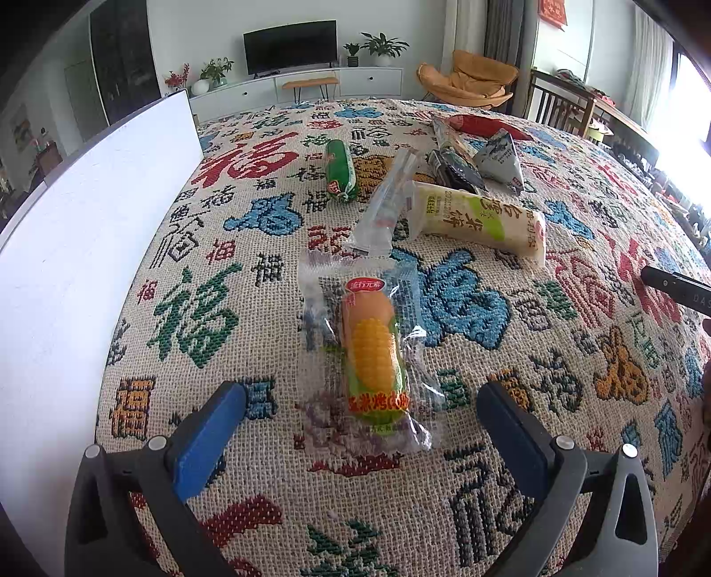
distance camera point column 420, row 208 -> 6.1 inches
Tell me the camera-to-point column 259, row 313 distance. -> 5.2 inches
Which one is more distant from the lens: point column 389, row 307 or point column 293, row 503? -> point column 389, row 307
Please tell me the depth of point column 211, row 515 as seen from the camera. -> 2.9 inches
